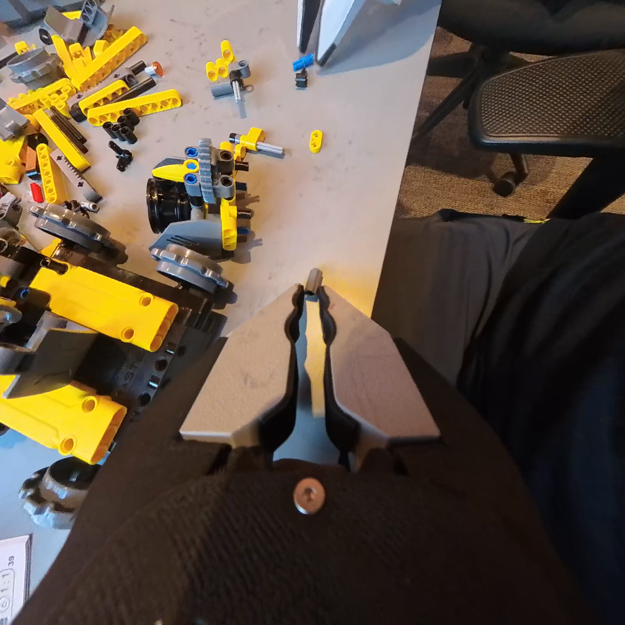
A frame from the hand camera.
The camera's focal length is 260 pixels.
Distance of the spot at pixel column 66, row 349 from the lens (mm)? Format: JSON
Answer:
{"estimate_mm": 98}
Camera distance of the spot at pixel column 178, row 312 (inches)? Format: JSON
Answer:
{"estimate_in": 5.0}
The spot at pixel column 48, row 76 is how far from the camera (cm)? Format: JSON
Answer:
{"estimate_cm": 20.6}
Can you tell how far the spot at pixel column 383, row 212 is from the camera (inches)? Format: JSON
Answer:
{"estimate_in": 6.5}
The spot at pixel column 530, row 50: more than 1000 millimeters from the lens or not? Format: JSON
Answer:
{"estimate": false}
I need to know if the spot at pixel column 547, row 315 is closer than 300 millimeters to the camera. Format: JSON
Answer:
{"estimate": true}
